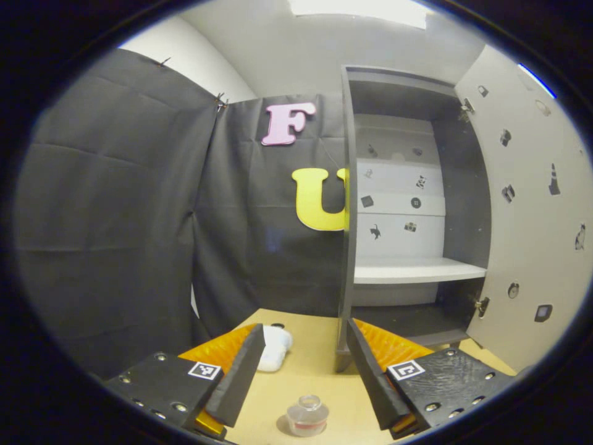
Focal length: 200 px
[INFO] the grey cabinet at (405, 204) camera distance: 62.3cm
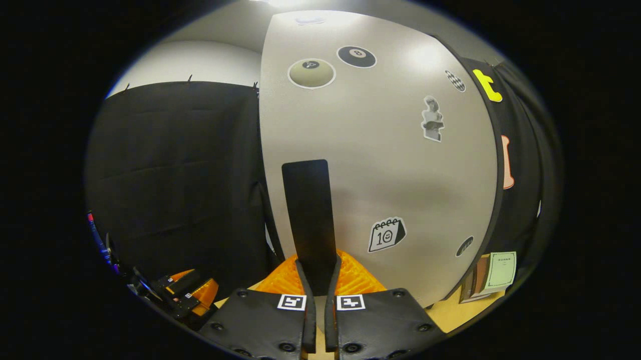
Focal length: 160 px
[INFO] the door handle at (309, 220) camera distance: 10.5cm
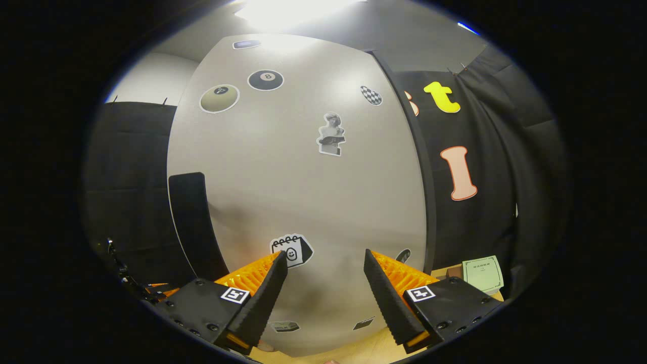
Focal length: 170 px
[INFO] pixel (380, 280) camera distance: 9.0cm
